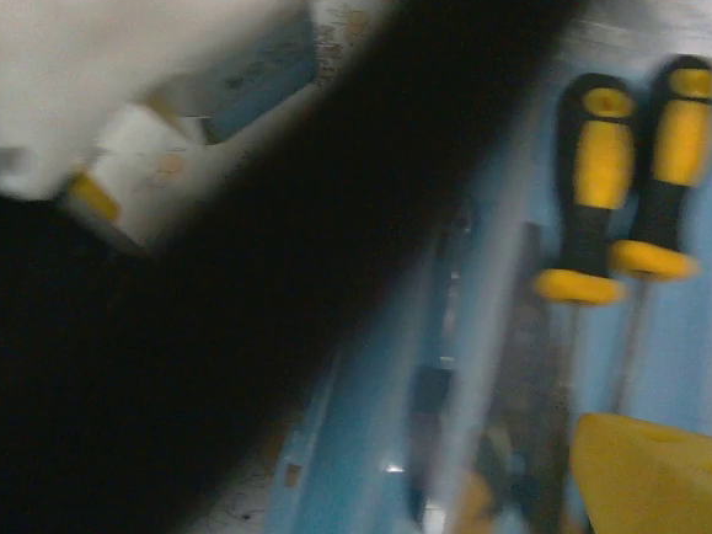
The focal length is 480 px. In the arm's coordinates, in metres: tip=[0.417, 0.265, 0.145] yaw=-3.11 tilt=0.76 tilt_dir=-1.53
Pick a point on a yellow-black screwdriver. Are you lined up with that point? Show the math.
Yellow-black screwdriver: at (649, 255)
Going straight down, the gripper lands at: (333, 427)
Offset right in the picture ≈ 0.139 m
Offset up in the picture ≈ 0.068 m
Picture right, in the arm's axes = (cos(yaw), sin(yaw)) = (cos(-3.11), sin(-3.11)) = (-1.000, -0.032)
Picture up, in the arm's axes = (-sin(yaw), cos(yaw)) = (0.032, -1.000)
Move = offset right × picture right + offset up × picture up = 0.139 × (-1.000, -0.032) + 0.068 × (0.032, -1.000) = (-0.137, -0.072) m
Target = tip + move = (0.417, 0.265) + (-0.137, -0.072) = (0.280, 0.193) m
Length of the move = √((-0.137)² + (-0.072)²) = 0.155 m
Lined up (within 0.02 m)? 0.155 ≥ 0.02, so no
